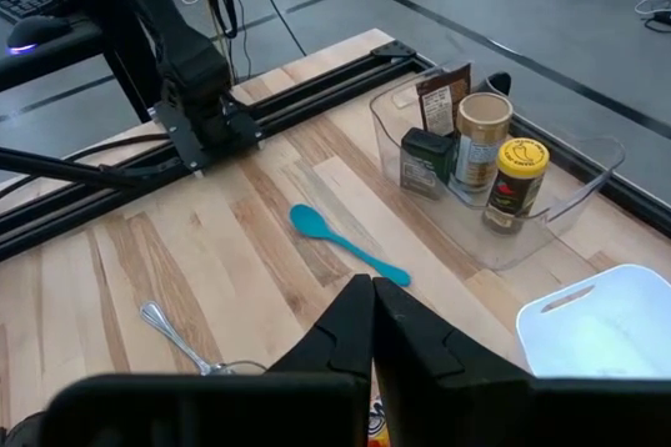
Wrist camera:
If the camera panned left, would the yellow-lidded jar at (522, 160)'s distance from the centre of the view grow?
yes
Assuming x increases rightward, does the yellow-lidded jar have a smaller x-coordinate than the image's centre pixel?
no
